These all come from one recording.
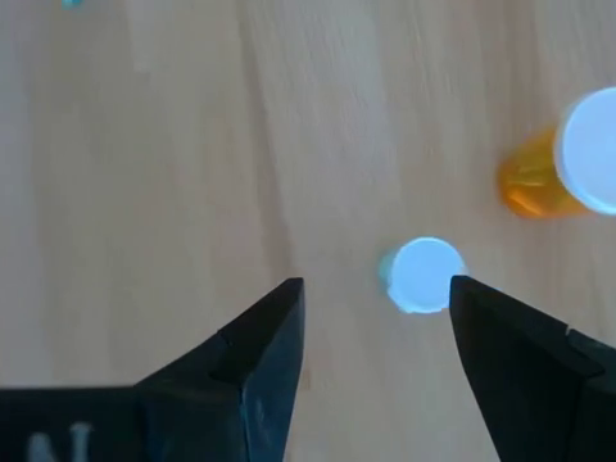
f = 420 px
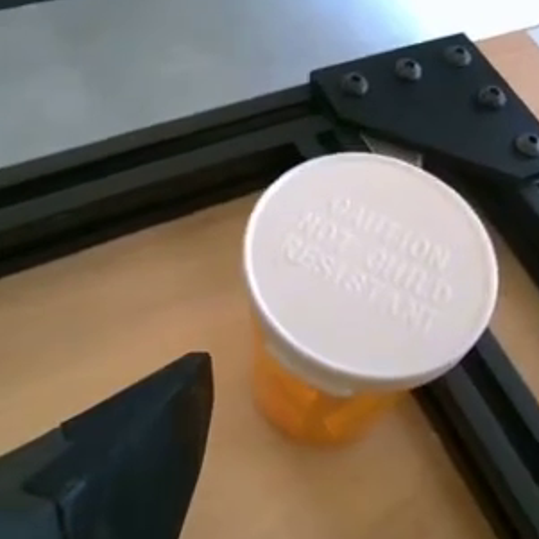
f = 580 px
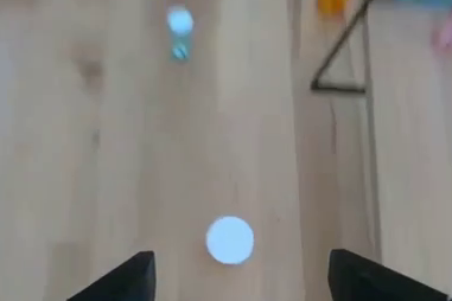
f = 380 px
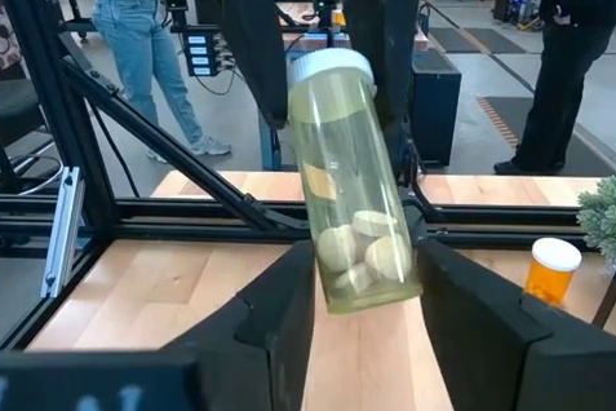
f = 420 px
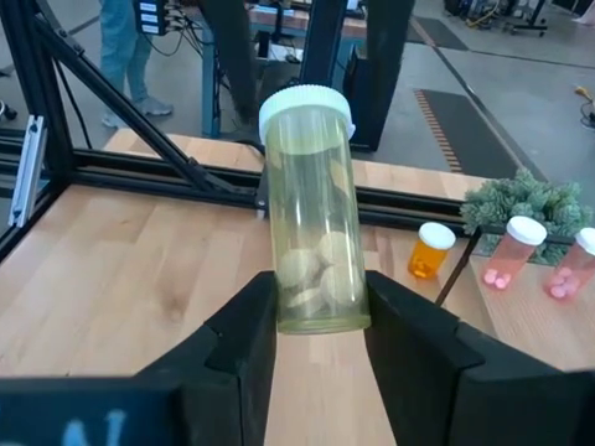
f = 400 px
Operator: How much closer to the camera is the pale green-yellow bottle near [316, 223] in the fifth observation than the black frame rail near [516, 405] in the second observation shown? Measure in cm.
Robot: 4.1 centimetres
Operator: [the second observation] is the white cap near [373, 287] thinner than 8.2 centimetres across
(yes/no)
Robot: Yes
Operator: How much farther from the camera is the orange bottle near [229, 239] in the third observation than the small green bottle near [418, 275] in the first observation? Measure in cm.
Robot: 22.9 centimetres
